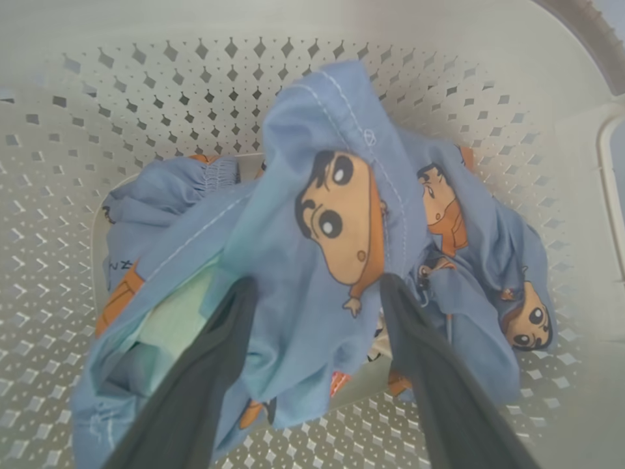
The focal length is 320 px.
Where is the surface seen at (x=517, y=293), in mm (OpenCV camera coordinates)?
(98, 28, 151)

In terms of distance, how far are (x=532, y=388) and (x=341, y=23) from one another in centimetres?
20.2

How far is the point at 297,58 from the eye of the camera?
125 mm

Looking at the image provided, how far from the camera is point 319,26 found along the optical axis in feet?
0.369

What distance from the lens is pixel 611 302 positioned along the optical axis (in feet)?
0.463

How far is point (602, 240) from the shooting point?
0.465 feet

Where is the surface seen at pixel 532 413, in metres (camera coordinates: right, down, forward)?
(0.115, 0.094, 0.165)

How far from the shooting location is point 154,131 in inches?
5.72

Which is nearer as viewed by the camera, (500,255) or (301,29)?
(301,29)

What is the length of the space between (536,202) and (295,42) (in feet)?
0.479

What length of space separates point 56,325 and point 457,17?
0.203m

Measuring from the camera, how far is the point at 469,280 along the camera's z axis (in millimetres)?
149

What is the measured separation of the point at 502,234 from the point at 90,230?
0.201m

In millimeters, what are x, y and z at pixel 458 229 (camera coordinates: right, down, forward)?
(70, -2, 155)

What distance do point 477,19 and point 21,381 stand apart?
0.216 m

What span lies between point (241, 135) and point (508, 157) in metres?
0.143

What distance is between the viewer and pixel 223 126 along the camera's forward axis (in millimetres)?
152

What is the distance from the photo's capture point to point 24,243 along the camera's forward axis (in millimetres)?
126

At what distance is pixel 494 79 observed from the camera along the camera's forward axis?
144 mm

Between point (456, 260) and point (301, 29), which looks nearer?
point (301, 29)
